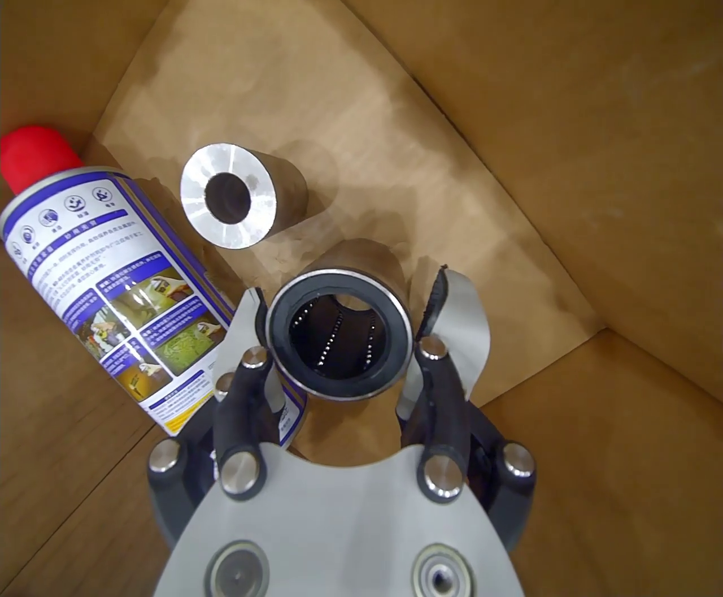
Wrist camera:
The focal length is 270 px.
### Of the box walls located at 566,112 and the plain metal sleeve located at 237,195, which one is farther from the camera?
the plain metal sleeve

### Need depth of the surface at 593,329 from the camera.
roughly 15.0 cm

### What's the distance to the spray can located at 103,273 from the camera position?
roughly 10.5 cm

